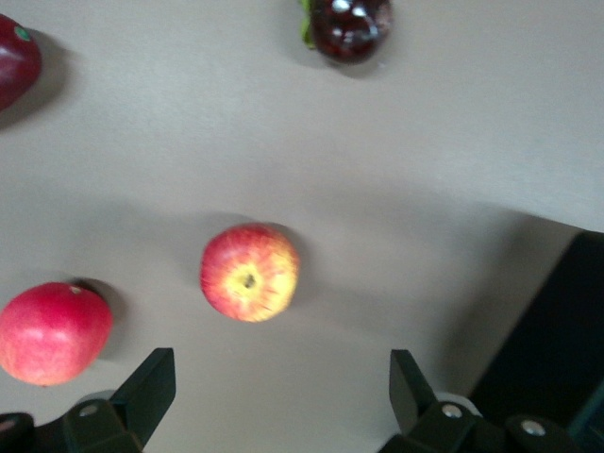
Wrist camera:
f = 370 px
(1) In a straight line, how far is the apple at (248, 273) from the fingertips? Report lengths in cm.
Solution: 10.3 cm
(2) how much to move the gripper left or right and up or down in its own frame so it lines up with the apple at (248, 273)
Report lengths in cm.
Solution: left by 3.0 cm, then up by 2.4 cm
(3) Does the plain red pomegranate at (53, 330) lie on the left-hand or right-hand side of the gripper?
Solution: left
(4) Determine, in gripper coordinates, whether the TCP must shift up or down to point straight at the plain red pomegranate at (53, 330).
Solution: down
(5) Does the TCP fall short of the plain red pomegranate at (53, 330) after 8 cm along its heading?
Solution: yes
